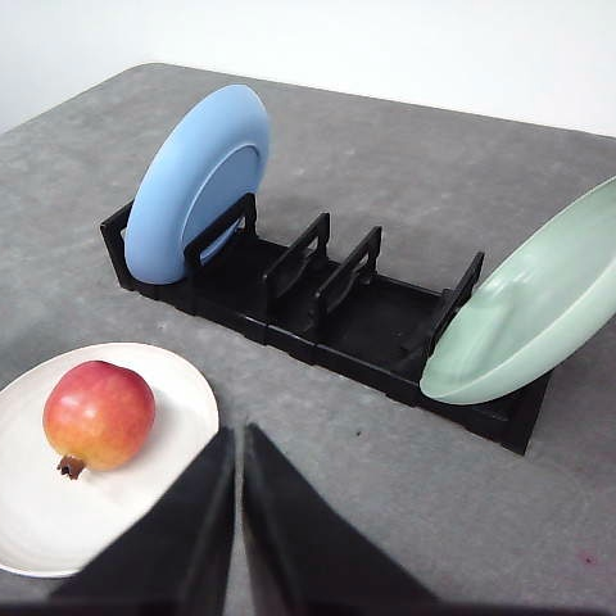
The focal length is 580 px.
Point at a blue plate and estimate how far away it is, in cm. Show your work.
Pixel: (209, 161)
Edge pixels: (127, 262), (262, 104)
Size in pixels = sqrt((262 - 127)^2 + (262 - 104)^2) = 208 px
Actual size ≈ 18.1 cm
Depth = focal length * actual size / size in pixels = 580 * 18.1 / 208 = 50.5 cm
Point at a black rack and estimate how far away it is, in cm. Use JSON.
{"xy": [356, 321], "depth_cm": 51.7}
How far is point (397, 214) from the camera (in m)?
0.64
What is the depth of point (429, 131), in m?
0.76
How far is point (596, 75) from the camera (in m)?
0.67
